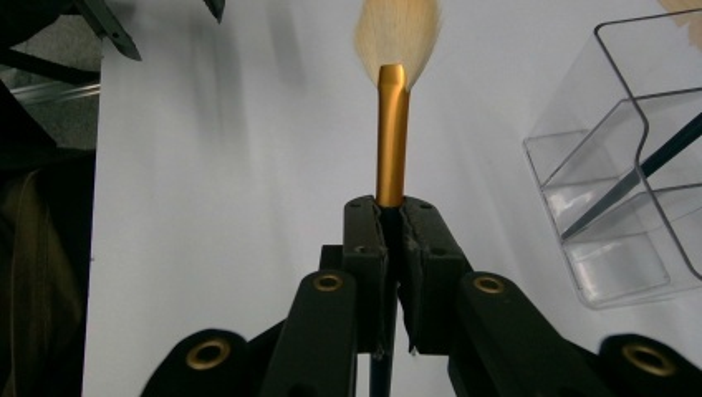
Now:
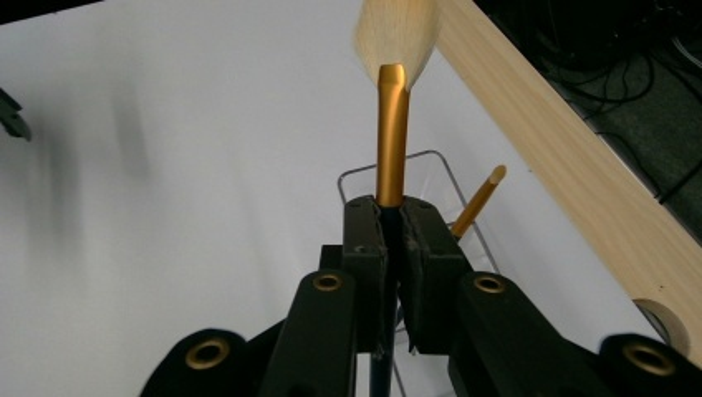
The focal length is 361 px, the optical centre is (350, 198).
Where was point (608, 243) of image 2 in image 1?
out of view
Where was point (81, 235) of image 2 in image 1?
[246, 126]
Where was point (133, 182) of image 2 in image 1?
[293, 83]
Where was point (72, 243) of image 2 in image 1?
[237, 132]
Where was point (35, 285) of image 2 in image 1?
[206, 165]
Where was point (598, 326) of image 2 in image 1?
out of view
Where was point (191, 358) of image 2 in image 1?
on the gripper
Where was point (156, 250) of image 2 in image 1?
[319, 145]
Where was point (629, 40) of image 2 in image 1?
out of view
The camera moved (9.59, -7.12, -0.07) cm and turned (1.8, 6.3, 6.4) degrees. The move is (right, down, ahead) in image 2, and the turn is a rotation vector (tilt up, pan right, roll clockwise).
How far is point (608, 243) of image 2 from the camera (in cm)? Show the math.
Same point in image 1: out of view, so can't triangulate
Depth ≈ 31.3 cm
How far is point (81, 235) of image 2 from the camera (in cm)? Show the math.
Same point in image 1: (246, 126)
Lens distortion: small
Corrected for the turn = (246, 126) rotated by (-1.8, -6.3, -6.4) degrees = (195, 150)
Shift in x = 195 − 81 = 114 px
Pixels from centre = 195 − 350 = -155 px
Depth = (focal length × move right − pixels from centre × move ahead) / shift = (361 × 9.59 − (-155) × (-0.07)) / 114 = (3461.99 − 10.85) / 114 = 3451.14 / 114 = 30.3 cm
